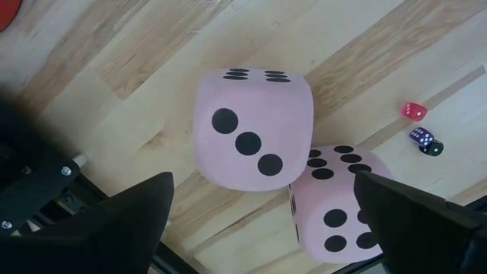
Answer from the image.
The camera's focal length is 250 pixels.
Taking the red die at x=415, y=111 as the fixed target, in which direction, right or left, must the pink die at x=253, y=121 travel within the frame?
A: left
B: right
B
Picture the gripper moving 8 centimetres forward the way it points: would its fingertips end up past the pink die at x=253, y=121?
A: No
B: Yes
B
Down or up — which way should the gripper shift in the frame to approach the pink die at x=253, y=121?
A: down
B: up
B
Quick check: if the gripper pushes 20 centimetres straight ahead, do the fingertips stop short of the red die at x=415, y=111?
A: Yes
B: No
B
